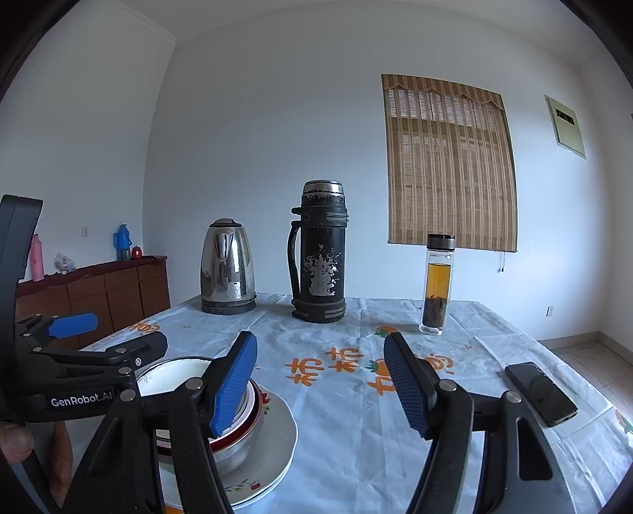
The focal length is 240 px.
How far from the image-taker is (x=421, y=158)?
1.65 meters

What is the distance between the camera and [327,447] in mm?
204

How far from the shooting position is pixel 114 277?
1.52 metres

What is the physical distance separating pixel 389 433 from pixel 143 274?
2392mm

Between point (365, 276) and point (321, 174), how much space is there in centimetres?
86.0

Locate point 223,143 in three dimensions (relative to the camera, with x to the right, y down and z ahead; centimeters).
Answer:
(-86.7, -117.1, 186.1)

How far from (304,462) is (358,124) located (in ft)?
6.60

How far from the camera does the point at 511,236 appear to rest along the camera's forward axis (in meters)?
1.55

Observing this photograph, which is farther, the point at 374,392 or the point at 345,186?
the point at 345,186

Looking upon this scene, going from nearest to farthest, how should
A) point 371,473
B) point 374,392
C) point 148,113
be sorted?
point 371,473 → point 374,392 → point 148,113

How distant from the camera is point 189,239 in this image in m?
2.08

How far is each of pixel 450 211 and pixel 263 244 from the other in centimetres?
152.4

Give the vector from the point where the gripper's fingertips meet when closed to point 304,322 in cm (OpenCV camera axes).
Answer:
(-3.4, 8.1, 43.1)

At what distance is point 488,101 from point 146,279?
359.5 cm

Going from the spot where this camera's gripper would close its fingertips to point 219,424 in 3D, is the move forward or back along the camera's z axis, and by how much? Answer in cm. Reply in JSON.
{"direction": "back", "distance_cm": 6.0}

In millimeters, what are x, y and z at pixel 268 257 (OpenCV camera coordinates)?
(-406, -119, 1943)

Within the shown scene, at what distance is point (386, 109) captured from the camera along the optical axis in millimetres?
1612

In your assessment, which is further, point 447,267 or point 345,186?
point 345,186

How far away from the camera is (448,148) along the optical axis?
1.58 m

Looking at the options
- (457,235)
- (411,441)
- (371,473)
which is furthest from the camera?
(457,235)

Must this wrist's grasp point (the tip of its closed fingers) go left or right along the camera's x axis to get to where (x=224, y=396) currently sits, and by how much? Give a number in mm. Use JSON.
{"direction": "left", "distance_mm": 37}

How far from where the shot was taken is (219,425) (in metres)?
0.07

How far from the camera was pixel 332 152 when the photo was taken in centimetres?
171.5

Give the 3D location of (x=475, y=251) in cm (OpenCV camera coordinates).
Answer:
(125.3, -16.8, 164.8)

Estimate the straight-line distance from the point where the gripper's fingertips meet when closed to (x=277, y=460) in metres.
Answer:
0.12

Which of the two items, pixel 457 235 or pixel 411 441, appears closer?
pixel 411 441

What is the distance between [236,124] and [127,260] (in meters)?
1.68
